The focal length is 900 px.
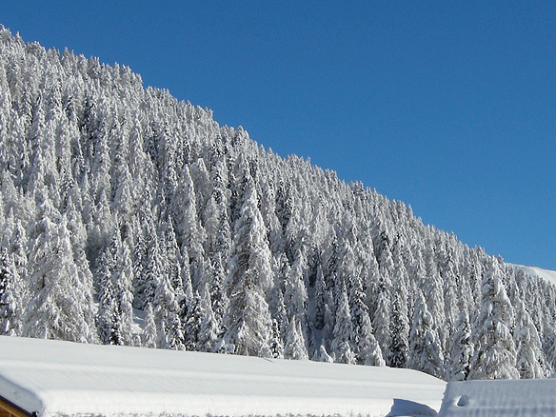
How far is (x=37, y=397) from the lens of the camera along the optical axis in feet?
88.9

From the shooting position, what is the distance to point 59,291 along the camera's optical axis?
56.2 metres

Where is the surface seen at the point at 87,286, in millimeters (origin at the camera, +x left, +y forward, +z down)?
(15009, 73864, 6259)

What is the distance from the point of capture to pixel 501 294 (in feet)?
193

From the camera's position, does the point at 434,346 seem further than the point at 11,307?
Yes

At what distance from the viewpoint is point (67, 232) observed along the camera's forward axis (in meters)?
59.7

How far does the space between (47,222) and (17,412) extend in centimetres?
3193

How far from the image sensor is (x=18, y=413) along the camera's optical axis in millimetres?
27333

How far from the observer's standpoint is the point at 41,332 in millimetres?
54804

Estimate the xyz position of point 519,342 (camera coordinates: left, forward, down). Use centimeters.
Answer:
(-1656, 6011, 917)

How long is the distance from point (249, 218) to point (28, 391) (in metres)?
35.5

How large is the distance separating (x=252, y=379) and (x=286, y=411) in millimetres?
2815

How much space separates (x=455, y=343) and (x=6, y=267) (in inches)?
1309

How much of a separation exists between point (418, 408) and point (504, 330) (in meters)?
16.4

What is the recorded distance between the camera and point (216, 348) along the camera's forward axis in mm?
62594

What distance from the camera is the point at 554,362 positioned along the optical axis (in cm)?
7164

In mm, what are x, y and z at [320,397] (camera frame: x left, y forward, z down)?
(-1840, 39185, 8299)

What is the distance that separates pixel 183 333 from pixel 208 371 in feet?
129

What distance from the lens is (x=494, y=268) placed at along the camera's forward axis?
58.3 meters
